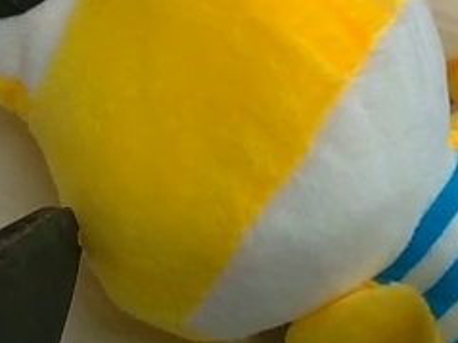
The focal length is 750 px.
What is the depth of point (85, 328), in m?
0.169
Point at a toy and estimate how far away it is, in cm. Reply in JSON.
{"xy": [225, 85], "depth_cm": 14.2}
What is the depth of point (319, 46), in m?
0.143
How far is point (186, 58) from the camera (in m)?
0.145
